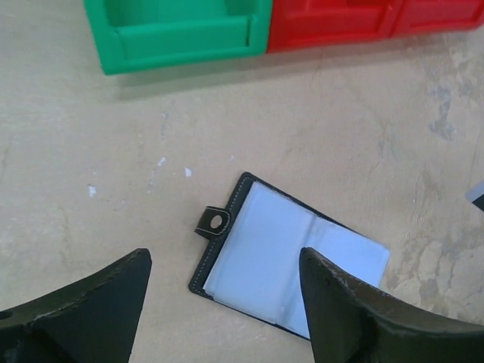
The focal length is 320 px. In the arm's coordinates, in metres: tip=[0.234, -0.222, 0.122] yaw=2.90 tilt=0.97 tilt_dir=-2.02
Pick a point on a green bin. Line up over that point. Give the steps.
Green bin: pixel (141, 35)
Spot straight below the gripper: (190, 247)
Gap right in the image: about -0.042 m
Gap up in the image: about 0.137 m
Image right, in the arm's axes = (cos(yaw), sin(yaw)) = (cos(2.90), sin(2.90)) = (-0.971, 0.239)
Image up, in the arm's axes = (-sin(yaw), cos(yaw)) = (-0.239, -0.971)
Move = gap right * image right + gap up * image up = -0.042 * (-0.971, 0.239) + 0.137 * (-0.239, -0.971) = (0.008, -0.143) m
Target = tip + move = (0.234, -0.222) + (0.008, -0.143) = (0.242, -0.365) m
Distance to move = sqrt(0.008^2 + (-0.143)^2) = 0.143 m
Lined up to begin with (within 0.02 m)? 0.143 >= 0.02, so no
